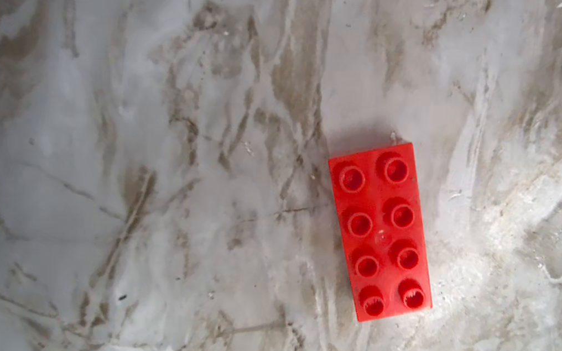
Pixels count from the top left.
Compute the depth of the spot at (x=277, y=309) in camera coordinates. Report lengths in m.

about 0.169 m

What is the depth value of the spot at (x=511, y=248)? Report lengths in m.

about 0.148 m

Estimate the true distance between the spot at (x=275, y=195) and the spot at (x=511, y=248). Report lengths in m.

about 0.107 m

Quick one: depth of the spot at (x=139, y=64)? Report lengths in m.

about 0.162 m

Give me the range from the camera to the spot at (x=191, y=24). Report lengths in m.

about 0.157 m

Who's farther from the camera here, the spot at (x=426, y=322) or the spot at (x=417, y=289)?

the spot at (x=426, y=322)

